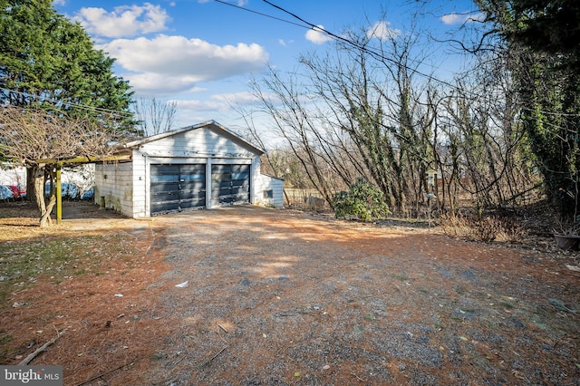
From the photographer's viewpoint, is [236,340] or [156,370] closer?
[156,370]

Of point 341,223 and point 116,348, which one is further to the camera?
point 341,223

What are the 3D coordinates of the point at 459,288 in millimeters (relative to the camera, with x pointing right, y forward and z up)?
(2387, 4047, -1343)

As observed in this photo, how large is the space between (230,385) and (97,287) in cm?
286

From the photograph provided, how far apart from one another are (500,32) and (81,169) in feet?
60.5

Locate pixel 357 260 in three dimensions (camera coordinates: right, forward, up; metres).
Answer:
(1.25, 5.32, -1.25)

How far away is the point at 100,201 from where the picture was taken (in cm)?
1218

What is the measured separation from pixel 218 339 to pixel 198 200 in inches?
354

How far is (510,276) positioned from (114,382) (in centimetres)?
534

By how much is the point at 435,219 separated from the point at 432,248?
3877mm

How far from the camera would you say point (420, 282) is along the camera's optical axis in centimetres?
426

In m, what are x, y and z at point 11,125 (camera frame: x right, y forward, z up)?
(-6.92, 7.16, 1.68)

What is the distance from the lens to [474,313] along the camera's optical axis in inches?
130

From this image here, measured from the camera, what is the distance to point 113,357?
248 centimetres

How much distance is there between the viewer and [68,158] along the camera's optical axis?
7.72 meters

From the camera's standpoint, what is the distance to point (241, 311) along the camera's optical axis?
131 inches

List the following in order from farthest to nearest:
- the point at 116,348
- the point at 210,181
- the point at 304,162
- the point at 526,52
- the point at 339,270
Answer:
the point at 304,162 → the point at 210,181 → the point at 526,52 → the point at 339,270 → the point at 116,348

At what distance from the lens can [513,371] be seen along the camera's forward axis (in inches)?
92.4

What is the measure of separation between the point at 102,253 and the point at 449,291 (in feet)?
19.7

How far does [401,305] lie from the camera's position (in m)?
3.48

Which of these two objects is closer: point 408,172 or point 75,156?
point 75,156

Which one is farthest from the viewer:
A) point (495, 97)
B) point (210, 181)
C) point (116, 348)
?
point (210, 181)

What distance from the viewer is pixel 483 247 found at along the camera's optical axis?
6.36 m
